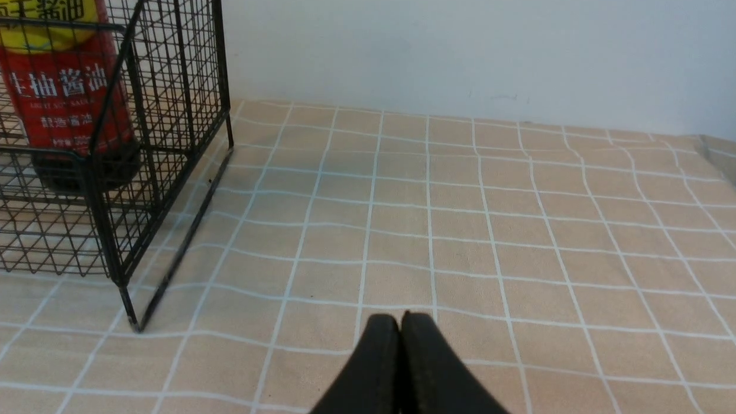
Operator: What is the depth value of the spot at (350, 153) (centimeters)?
Robot: Approx. 51.9 cm
Operator: Estimate the distance from the camera to the spot at (237, 174). Measure in centimeters.
Robot: Approx. 47.4 cm
Operator: Now determine: the spot at (503, 213) or the spot at (516, 351), which is farther from the camera?
Robot: The spot at (503, 213)
Operator: Find the depth of the spot at (325, 275). Measure in centimeters.
Robot: Approx. 37.4 cm
Operator: Where along the depth axis is the spot at (684, 133), counting from the camera (centimeters)?
Robot: Approx. 59.0 cm
Operator: i need the depth for the spot at (535, 323)
Measure in centimeters.
Robot: Approx. 34.6 cm
